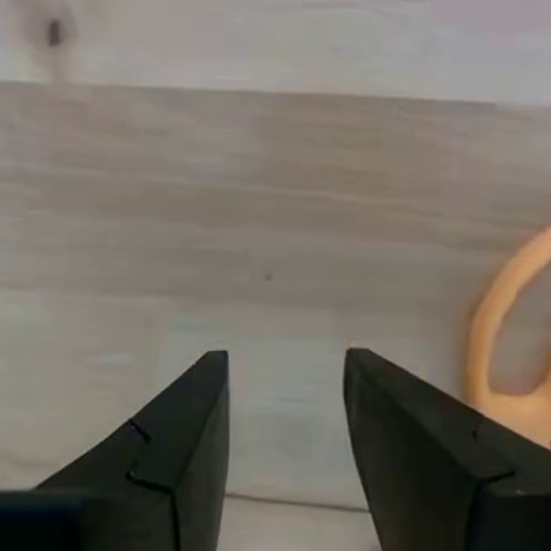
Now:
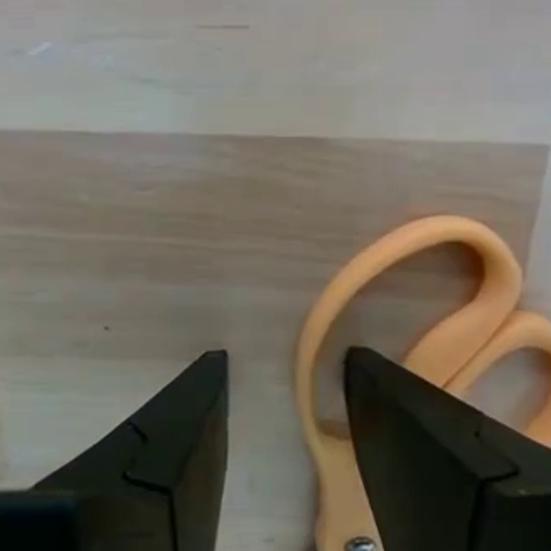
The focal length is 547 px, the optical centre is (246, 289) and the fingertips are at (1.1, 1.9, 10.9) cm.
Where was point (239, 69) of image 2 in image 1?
[420, 36]
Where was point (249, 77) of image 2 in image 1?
[429, 44]
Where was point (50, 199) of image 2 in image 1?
[230, 154]
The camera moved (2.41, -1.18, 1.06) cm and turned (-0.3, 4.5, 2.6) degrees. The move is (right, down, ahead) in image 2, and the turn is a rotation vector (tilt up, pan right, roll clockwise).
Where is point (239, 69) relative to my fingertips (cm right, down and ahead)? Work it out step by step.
Same point in image 1: (420, 36)
Lens distortion: small
Without the rotation = (420, 36) rotated by (0.3, -4.5, -2.6) degrees = (363, 31)
Shift in x = 363 - 239 = 124 px
Pixels from centre = 363 - 246 = 117 px
Depth = (focal length * move right - pixels from centre * move ahead) / shift = (547 * 2.41 - 117 * 1.06) / 124 = (1318.27 - 124.02) / 124 = 1194.25 / 124 = 9.6 cm
Right of the camera = (x - centre x) * depth / focal length = (239 - 246) * 9.6 / 547 = -0.1 cm
Down from the camera = (y - centre y) * depth / focal length = (69 - 289) * 9.6 / 547 = -3.9 cm
From the fingertips = (right, down, depth) - fingertips = (-0.1, -3.9, 9.6) - (1.1, 1.9, 10.9) = (-1.2, -5.8, -1.3) cm
Between the fingers? no
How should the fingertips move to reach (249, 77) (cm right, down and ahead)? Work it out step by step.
Same point in image 1: (429, 44)
Lens distortion: small
Without the rotation = (429, 44) rotated by (0.3, -4.5, -2.6) degrees = (372, 39)
Shift in x = 372 - 249 = 123 px
Pixels from centre = 372 - 246 = 126 px
Depth = (focal length * move right - pixels from centre * move ahead) / shift = (547 * 2.41 - 126 * 1.06) / 123 = (1318.27 - 133.56) / 123 = 1184.71 / 123 = 9.6 cm
Right of the camera = (x - centre x) * depth / focal length = (249 - 246) * 9.6 / 547 = 0.1 cm
Down from the camera = (y - centre y) * depth / focal length = (77 - 289) * 9.6 / 547 = -3.7 cm
From the fingertips = (right, down, depth) - fingertips = (0.1, -3.7, 9.6) - (1.1, 1.9, 10.9) = (-1.0, -5.6, -1.3) cm
Between the fingers? no
